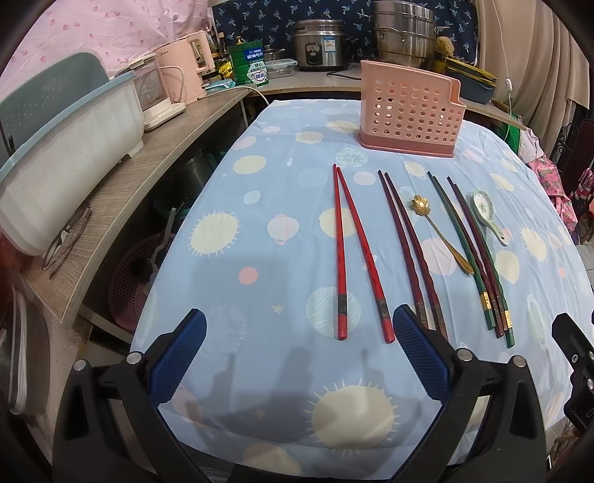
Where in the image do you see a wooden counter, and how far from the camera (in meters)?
(111, 193), 0.279 meters

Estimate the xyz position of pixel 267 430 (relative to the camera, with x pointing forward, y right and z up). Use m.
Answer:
(0.127, -0.022, -0.142)

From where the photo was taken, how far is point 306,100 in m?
0.529

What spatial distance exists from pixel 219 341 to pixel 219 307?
0.034 metres

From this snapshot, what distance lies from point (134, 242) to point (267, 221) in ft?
1.803

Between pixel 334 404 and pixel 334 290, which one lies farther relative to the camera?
pixel 334 290

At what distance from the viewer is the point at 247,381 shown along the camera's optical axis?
15.4 cm

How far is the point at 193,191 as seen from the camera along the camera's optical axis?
609mm

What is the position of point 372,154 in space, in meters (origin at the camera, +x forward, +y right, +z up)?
(0.331, 0.118, 0.138)

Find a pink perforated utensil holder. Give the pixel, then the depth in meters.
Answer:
(410, 112), 0.282 meters

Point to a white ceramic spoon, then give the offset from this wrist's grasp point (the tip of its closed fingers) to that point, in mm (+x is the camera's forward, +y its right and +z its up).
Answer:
[486, 214], offset (102, 260, 72)

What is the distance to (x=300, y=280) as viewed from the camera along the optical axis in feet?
0.688

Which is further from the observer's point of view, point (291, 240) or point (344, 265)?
point (291, 240)

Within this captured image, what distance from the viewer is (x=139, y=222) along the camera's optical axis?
570mm

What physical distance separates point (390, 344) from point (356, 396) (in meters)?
0.051

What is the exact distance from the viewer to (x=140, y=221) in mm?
573

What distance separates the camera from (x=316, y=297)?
19.8cm

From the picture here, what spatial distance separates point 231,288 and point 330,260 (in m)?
0.100

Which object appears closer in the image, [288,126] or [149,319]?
[149,319]

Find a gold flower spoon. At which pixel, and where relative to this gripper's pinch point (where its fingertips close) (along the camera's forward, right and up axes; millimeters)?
[442, 234], offset (95, 166, 42)

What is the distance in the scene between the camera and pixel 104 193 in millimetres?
286
